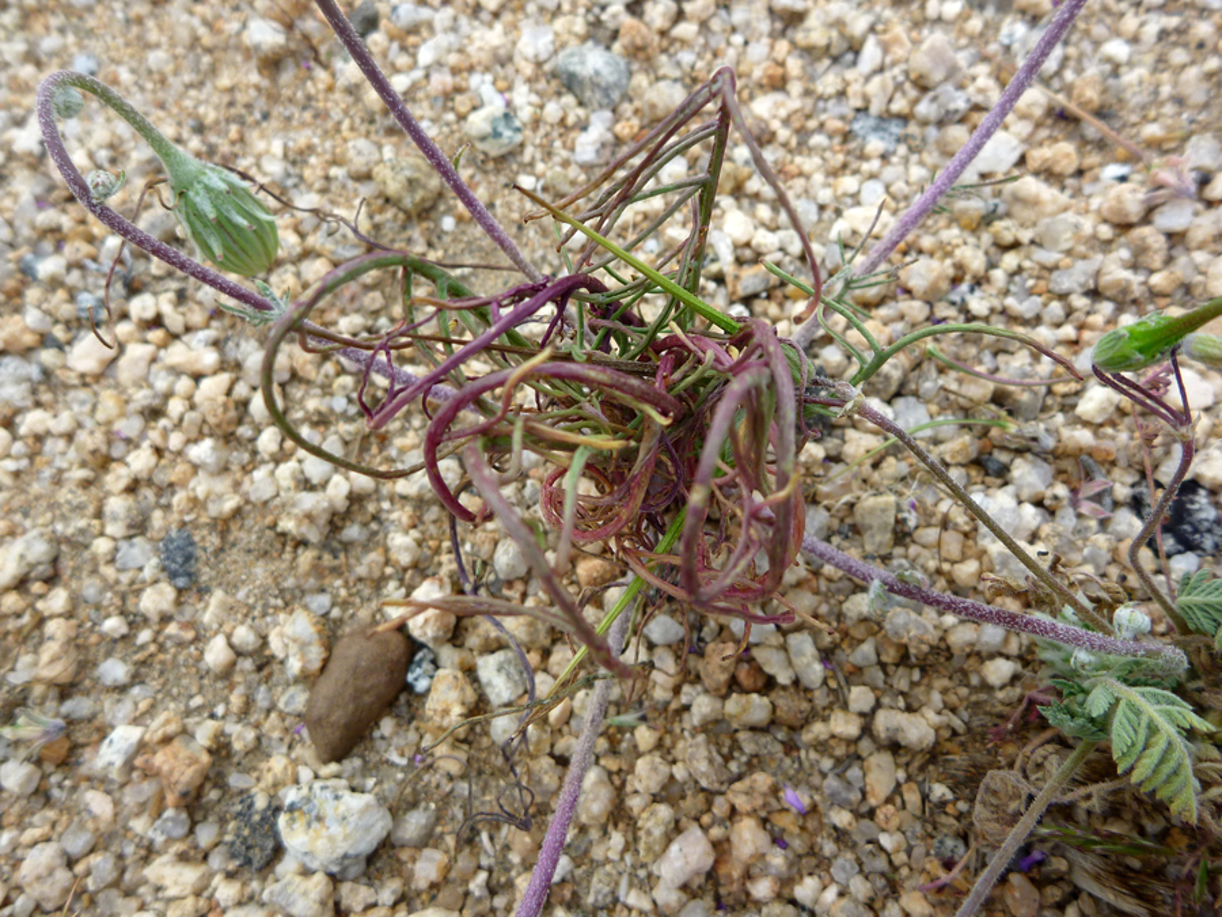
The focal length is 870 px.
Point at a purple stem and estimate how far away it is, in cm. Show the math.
Position in the image: (993, 612)
Edges: (803, 549), (1186, 666)
Span in the image = √((1186 - 803)² + (666 - 549)²) = 400 px
Actual span ≈ 4.9 cm
Depth = focal length · actual span / span in the image = 870 · 4.9 / 400 = 10.7 cm
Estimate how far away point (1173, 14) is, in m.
0.148
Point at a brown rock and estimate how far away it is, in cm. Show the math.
Position in the image: (355, 689)
Edges: (318, 756), (393, 631)
Span in the image = √((393 - 318)² + (756 - 631)²) = 146 px
Actual span ≈ 2.1 cm
Depth = focal length · actual span / span in the image = 870 · 2.1 / 146 = 12.5 cm
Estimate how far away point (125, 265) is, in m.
0.153
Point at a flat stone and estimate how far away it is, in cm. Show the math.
Position in the image: (333, 826)
Edges: (281, 813), (382, 840)
Span in the image = √((382 - 281)² + (840 - 813)²) = 105 px
Actual span ≈ 1.5 cm
Depth = focal length · actual span / span in the image = 870 · 1.5 / 105 = 12.4 cm
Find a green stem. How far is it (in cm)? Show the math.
Position in the image: (642, 266)
Edges: (520, 188), (737, 329)
Span in the image = √((737 - 520)² + (329 - 188)²) = 259 px
Actual span ≈ 2.7 cm
Depth = focal length · actual span / span in the image = 870 · 2.7 / 259 = 9.1 cm
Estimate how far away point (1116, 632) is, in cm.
10.5
